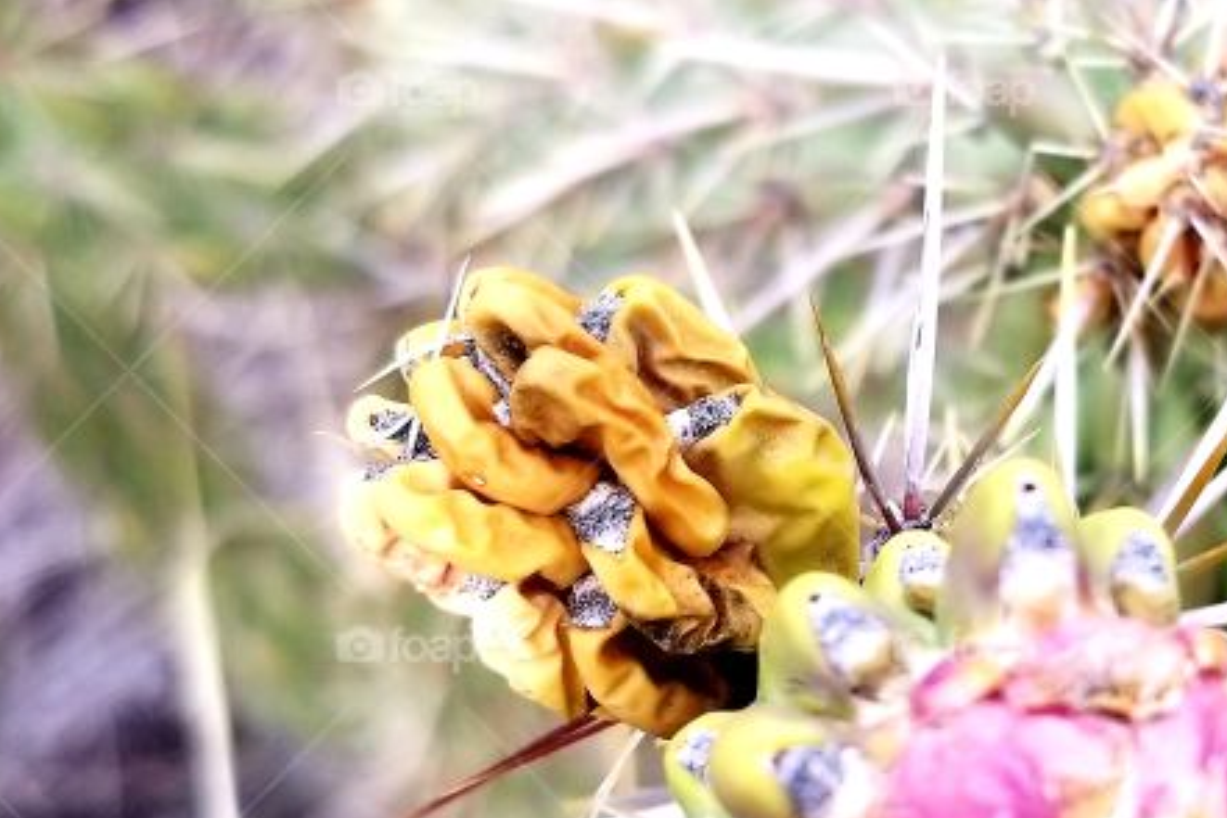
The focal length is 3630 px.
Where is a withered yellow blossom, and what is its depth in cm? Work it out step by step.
Location: (599, 493)
Opposite edges: (363, 396), (849, 577)
Size in pixels = √((849 − 363)² + (577 − 396)²) = 519 px
True size ≈ 2.5 cm
Depth = focal length × true size / size in pixels = 3630 × 2.5 / 519 = 17.5 cm
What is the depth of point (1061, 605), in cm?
15.5
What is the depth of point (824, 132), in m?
0.243
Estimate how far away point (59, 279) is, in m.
0.327
